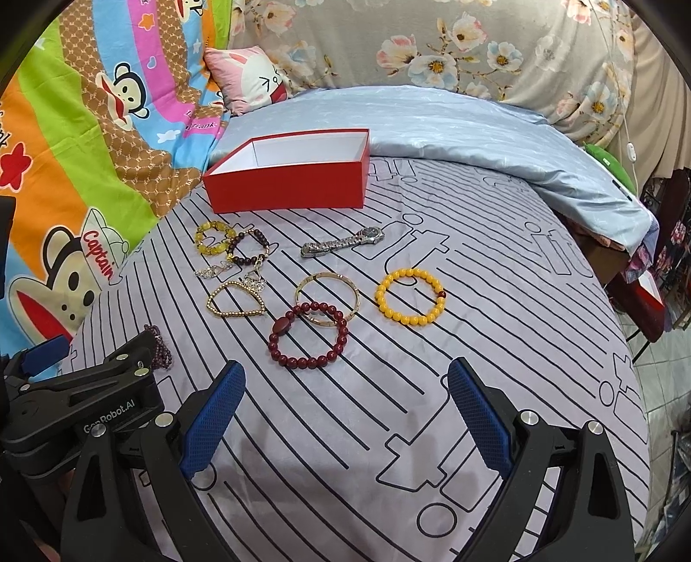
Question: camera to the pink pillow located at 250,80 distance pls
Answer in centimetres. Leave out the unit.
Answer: 75.4

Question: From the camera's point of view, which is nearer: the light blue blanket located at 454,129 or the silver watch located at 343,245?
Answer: silver watch

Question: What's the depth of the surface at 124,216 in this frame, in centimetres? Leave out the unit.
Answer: 31.7

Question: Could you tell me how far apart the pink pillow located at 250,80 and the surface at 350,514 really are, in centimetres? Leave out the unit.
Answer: 120.6

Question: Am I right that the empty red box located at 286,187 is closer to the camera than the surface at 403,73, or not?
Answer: yes

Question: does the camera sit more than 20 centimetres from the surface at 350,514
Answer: no

